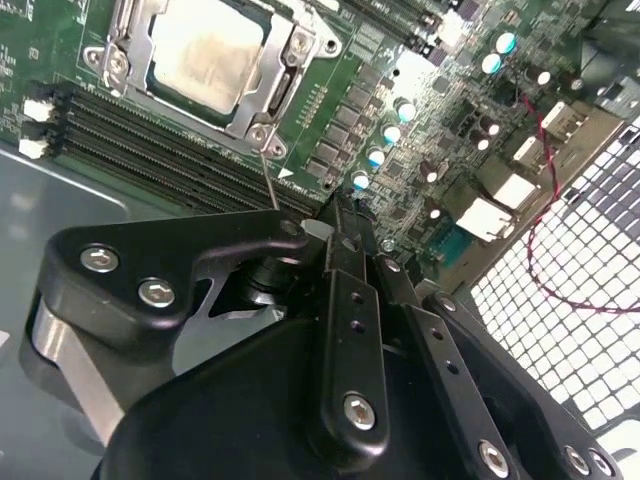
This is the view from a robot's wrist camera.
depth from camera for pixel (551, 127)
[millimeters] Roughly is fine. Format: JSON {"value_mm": 180}
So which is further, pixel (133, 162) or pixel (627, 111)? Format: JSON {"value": "pixel (133, 162)"}
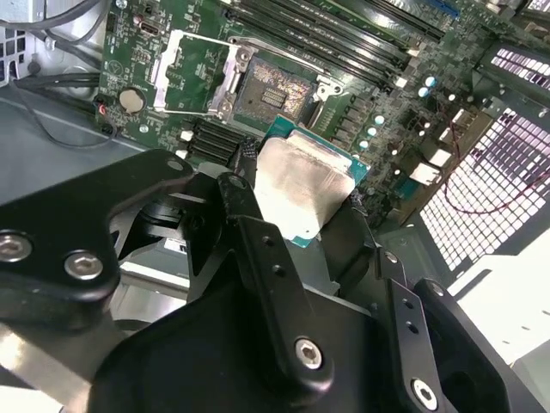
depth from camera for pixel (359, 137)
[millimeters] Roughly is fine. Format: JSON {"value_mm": 314}
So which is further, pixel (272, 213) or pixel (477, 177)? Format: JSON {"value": "pixel (477, 177)"}
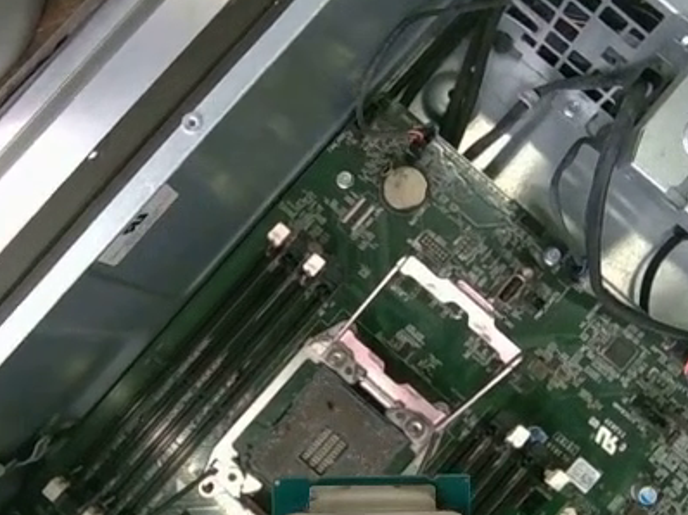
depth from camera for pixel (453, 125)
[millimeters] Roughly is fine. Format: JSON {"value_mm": 333}
